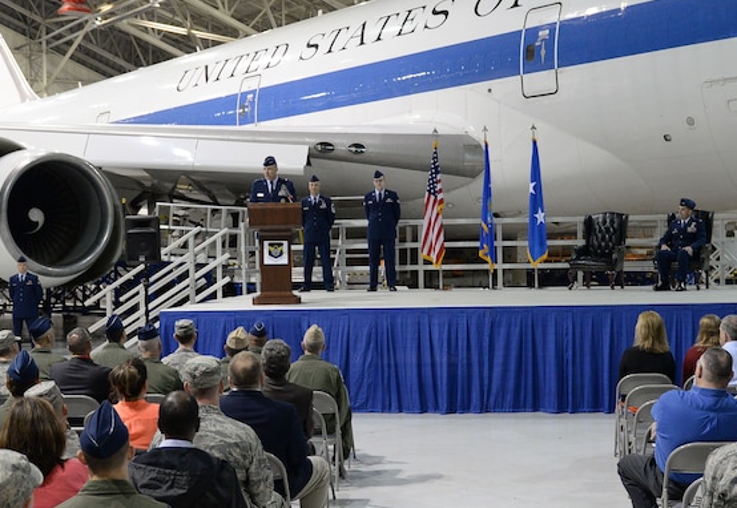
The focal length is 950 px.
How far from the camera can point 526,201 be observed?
35.5 feet

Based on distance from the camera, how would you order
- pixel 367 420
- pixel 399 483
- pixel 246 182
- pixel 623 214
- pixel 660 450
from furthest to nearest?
pixel 246 182
pixel 623 214
pixel 367 420
pixel 399 483
pixel 660 450

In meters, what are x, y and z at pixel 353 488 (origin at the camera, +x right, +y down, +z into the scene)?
(-0.09, 1.40, 5.62)

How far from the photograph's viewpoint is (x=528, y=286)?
1224 centimetres

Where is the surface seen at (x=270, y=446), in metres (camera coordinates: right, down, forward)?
(-0.41, 0.81, 3.96)

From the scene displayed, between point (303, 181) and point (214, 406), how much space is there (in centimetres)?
861

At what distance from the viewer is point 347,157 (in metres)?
10.9

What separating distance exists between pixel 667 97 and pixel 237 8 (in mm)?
23080

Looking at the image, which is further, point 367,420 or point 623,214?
point 623,214

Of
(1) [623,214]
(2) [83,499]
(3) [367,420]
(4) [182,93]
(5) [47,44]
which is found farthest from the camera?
(5) [47,44]

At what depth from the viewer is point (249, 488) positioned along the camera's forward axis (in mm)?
3359

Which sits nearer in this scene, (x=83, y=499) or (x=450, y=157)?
(x=83, y=499)

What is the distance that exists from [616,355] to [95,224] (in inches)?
217

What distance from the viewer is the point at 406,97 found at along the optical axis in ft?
37.1

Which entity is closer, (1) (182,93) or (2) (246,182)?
(2) (246,182)

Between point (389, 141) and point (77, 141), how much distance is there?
158 inches

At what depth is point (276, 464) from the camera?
3799mm

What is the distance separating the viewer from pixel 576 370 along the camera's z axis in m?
8.00

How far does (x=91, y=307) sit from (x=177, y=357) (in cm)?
929

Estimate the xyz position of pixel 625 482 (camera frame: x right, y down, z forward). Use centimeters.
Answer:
(116, 103, 423)

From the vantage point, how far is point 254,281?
12.2m

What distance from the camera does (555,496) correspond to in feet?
17.2

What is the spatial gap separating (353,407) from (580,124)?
374cm
